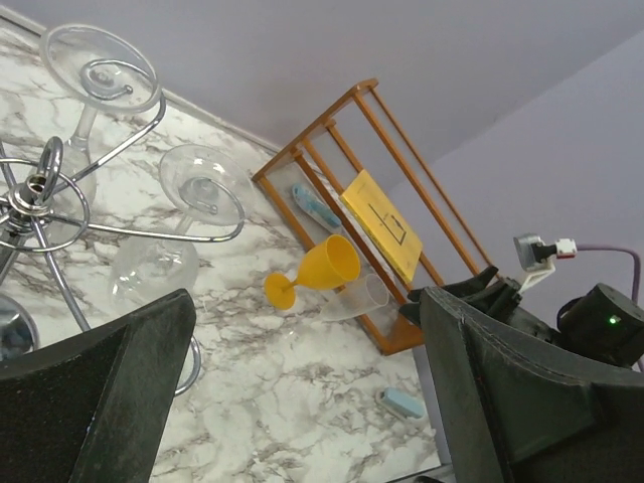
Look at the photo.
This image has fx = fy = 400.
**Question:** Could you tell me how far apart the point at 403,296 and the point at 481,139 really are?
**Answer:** Just about 45.8 cm.

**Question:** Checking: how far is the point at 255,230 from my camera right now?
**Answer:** It's about 77.2 cm away.

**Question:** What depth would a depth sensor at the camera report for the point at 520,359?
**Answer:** I'd say 7.9 cm.

